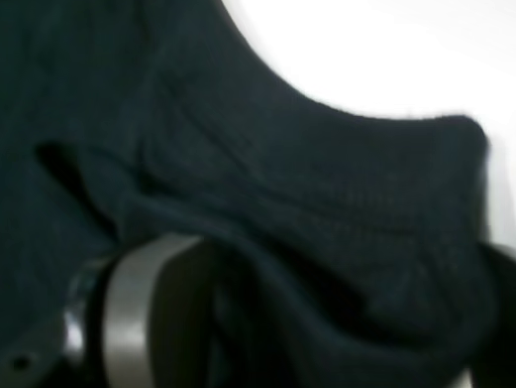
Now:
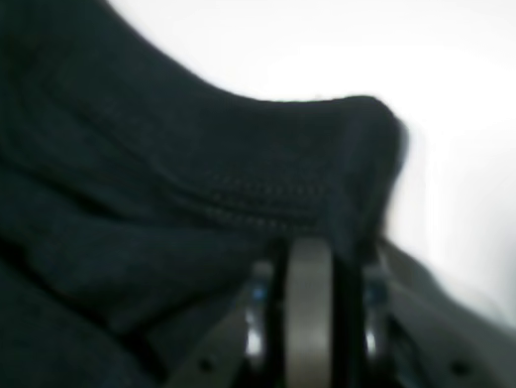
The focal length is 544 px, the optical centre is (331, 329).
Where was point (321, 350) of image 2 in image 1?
moved
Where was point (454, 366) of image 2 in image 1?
on the gripper
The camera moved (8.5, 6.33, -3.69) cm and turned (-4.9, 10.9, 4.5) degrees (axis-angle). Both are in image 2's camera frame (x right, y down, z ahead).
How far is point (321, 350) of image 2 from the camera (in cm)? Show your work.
In image 1: it moved, so can't triangulate
Estimated depth ≈ 9.4 cm
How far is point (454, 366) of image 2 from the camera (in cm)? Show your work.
In image 1: it moves with the camera, so can't triangulate
Estimated depth ≈ 8.4 cm
